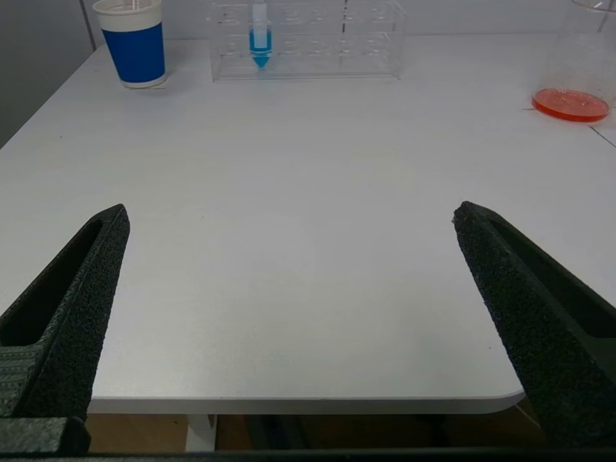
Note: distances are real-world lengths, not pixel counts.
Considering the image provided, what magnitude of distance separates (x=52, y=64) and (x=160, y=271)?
0.668 m

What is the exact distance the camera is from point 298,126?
1.422 ft

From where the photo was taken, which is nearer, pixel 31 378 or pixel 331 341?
pixel 31 378

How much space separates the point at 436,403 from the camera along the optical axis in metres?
0.219

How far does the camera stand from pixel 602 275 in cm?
28.7

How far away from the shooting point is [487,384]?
225mm

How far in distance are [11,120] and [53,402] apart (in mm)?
959

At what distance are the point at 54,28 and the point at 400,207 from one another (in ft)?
2.287

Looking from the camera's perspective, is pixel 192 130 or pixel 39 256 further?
pixel 192 130

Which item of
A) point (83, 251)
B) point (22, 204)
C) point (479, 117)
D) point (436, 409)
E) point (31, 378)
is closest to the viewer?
point (31, 378)

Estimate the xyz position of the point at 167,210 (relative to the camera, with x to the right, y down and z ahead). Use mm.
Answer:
(-113, -17, 322)

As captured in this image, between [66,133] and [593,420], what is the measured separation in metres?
0.474

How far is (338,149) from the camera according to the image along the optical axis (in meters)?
0.399

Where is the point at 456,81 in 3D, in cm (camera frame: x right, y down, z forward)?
(18.1, -18.3, 52.7)

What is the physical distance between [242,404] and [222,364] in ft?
0.080

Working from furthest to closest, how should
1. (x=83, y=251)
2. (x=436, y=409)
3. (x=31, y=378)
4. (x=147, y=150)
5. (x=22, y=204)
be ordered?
(x=147, y=150) > (x=22, y=204) > (x=436, y=409) > (x=83, y=251) > (x=31, y=378)

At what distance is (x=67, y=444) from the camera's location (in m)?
0.057

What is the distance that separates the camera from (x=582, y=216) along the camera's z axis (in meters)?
0.332

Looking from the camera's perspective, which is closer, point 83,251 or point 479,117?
point 83,251

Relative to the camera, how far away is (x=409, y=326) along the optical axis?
0.250 metres

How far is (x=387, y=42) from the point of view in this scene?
58.6cm

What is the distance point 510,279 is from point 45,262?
0.291m

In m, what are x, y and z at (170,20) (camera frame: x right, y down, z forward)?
(-0.222, -0.340, 0.642)
